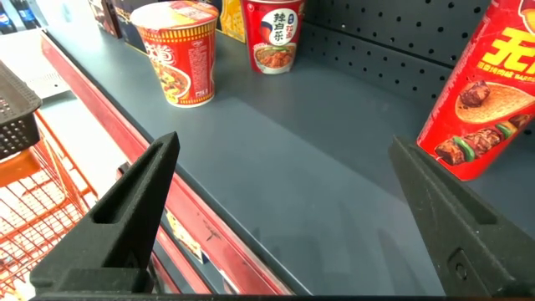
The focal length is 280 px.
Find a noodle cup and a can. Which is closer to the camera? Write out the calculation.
Noodle cup: pixel (175, 23), depth ≈ 29.9 cm
Can: pixel (272, 16), depth ≈ 37.2 cm
Compare the depths: 29.9 < 37.2
Closer: noodle cup
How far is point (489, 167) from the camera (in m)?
0.298
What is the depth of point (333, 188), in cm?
27.4
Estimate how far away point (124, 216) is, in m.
0.077
